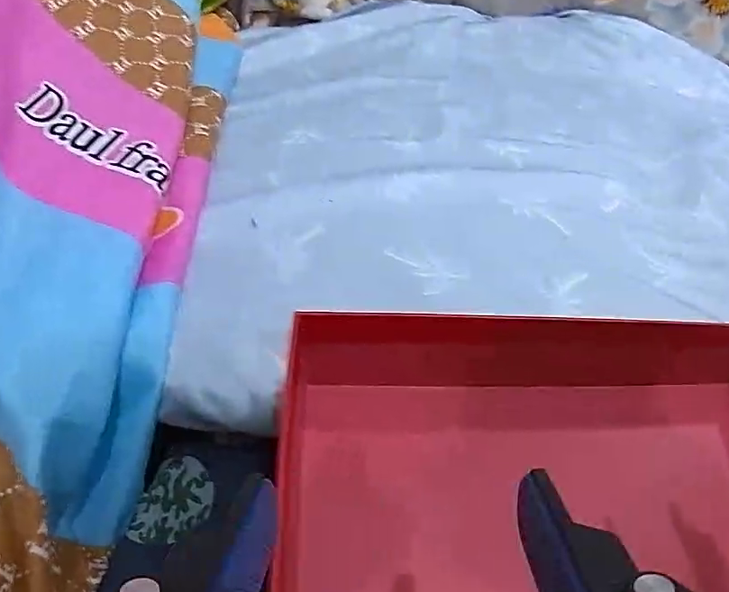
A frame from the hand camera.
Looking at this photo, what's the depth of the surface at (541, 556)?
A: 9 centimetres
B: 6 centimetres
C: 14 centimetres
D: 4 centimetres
A
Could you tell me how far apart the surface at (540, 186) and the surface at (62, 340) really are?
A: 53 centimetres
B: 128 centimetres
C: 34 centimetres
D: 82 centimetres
C
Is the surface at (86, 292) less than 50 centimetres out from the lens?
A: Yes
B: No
A
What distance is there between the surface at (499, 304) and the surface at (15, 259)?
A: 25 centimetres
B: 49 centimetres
A
